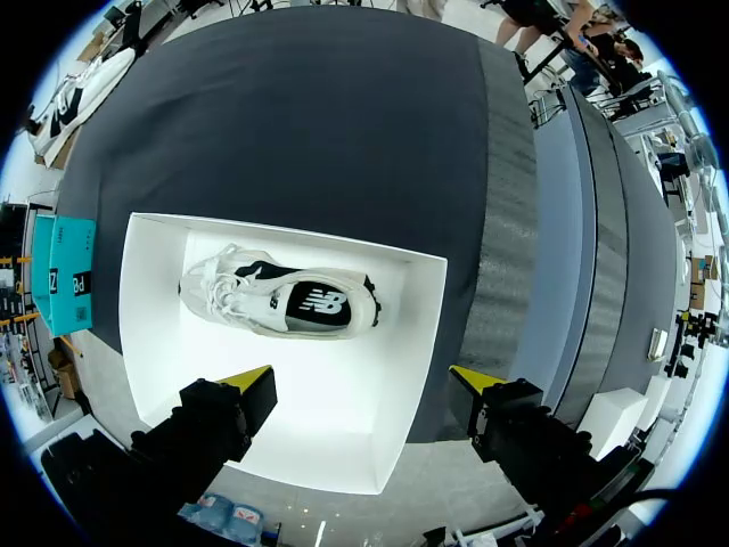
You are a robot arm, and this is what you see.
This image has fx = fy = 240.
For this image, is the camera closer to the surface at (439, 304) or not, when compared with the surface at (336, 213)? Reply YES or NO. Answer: YES
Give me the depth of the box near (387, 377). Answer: 13.2 inches
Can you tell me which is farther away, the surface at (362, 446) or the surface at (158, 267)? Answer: The surface at (362, 446)
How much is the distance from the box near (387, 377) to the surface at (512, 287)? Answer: 10.3 inches
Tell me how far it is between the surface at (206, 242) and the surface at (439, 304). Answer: 14.0 inches
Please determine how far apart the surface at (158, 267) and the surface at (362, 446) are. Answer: 16.9 inches
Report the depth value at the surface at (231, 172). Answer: 12.9 inches
